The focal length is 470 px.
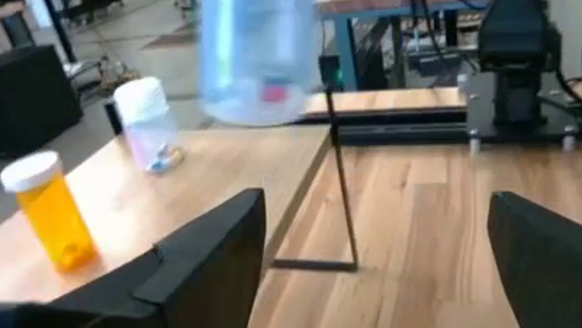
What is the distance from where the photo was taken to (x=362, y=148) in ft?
2.021

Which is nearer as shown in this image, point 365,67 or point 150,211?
point 150,211

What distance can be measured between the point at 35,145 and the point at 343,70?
7.724 ft

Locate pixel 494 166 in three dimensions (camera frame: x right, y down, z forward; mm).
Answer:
(233, 3, 517)

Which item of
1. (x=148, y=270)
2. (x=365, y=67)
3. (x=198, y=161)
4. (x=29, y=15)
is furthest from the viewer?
(x=29, y=15)

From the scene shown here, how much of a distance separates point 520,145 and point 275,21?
483mm

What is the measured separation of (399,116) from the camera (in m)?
0.636

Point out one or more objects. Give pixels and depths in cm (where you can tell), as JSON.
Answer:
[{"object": "shelf", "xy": [189, 177], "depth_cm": 33.7}, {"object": "clear medicine bottle", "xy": [257, 5]}, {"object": "orange bottle", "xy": [52, 208], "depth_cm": 25.6}]

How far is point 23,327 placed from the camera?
37mm

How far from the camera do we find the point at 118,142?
423 millimetres

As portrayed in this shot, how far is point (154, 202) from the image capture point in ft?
1.040

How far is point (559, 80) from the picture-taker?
51.9 centimetres

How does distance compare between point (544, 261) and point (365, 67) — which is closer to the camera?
point (544, 261)

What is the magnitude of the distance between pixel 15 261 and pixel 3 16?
389.1 cm

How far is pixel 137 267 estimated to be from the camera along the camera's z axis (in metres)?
0.071

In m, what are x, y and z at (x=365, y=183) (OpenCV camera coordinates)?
(0.087, 0.022, 0.546)

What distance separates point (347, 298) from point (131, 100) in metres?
0.233

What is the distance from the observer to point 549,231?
0.080 metres
